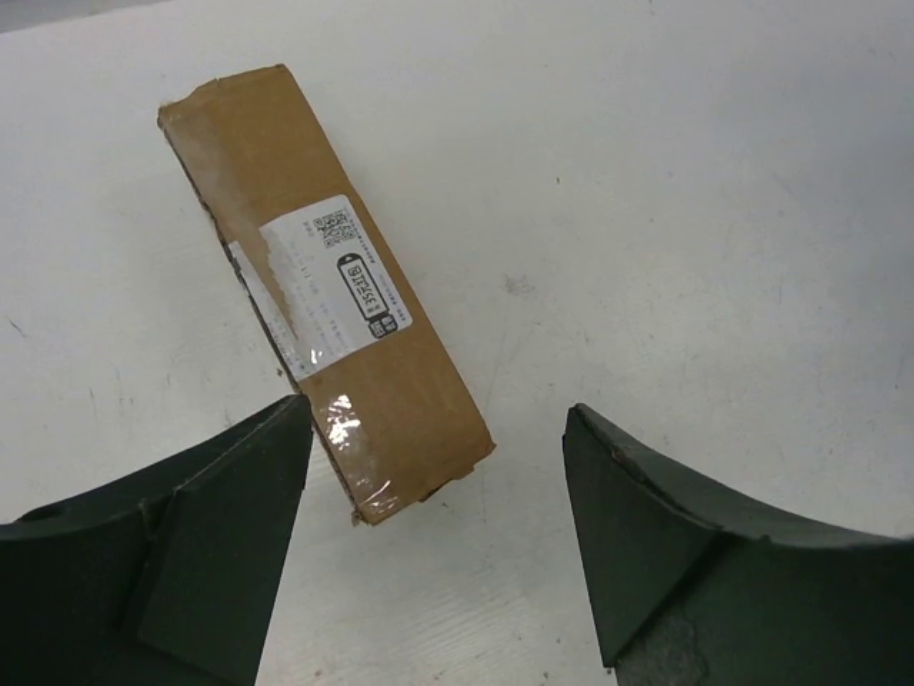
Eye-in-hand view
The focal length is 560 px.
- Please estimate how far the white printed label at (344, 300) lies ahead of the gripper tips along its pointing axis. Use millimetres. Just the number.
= 105
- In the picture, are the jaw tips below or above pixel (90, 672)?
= above
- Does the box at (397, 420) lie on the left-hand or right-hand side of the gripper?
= left
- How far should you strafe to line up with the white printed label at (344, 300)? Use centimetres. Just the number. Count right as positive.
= -4.9
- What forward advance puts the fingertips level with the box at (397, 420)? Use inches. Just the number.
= 2.2
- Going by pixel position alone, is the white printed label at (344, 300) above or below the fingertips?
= above
